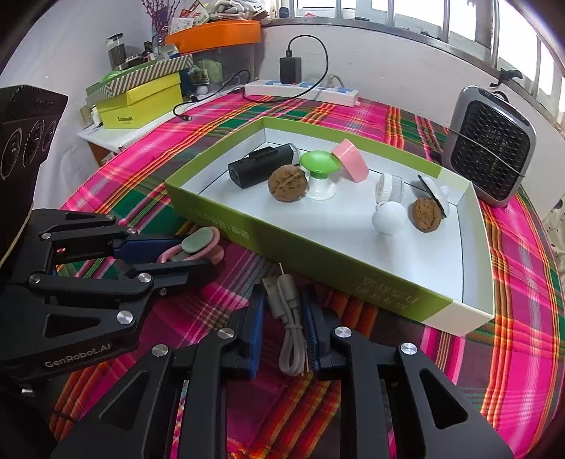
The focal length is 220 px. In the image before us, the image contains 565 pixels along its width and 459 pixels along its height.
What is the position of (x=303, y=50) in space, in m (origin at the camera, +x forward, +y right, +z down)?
(0.434, 0.062, -0.517)

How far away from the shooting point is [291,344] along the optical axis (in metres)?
0.104

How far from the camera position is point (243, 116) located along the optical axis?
1.049 feet

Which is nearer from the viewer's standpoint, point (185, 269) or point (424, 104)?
point (185, 269)

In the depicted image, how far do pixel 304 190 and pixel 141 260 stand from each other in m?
0.129

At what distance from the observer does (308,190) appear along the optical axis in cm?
17.9

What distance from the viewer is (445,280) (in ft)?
0.406

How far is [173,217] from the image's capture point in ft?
0.569

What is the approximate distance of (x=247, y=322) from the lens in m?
0.086

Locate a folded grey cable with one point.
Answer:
[291, 335]

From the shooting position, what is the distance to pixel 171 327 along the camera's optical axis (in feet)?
0.374

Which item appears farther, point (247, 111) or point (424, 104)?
point (424, 104)

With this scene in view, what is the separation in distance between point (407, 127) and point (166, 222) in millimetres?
405

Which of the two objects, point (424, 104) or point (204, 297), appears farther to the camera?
point (424, 104)

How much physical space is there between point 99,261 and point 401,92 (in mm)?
647

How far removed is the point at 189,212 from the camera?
0.155 metres

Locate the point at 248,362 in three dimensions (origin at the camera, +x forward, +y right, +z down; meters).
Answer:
(0.068, -0.012, 0.045)

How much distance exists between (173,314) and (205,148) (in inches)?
8.26
